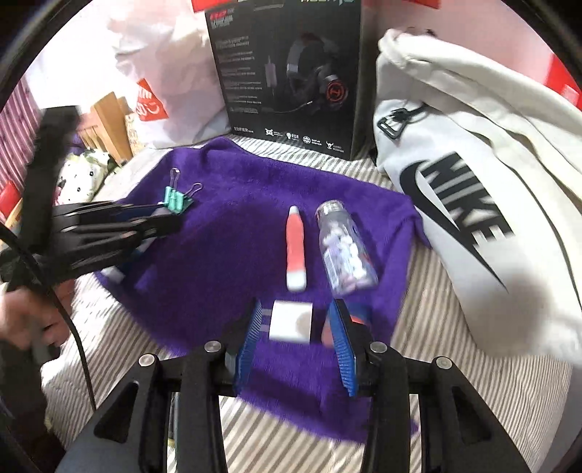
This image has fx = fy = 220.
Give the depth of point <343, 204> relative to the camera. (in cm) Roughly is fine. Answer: 20
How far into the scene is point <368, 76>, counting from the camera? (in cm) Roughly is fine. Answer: 18
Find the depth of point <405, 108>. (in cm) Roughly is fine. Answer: 18
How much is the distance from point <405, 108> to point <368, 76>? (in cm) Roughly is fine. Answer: 6
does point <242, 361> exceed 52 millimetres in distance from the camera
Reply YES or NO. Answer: YES
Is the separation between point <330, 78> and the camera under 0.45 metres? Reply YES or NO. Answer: YES
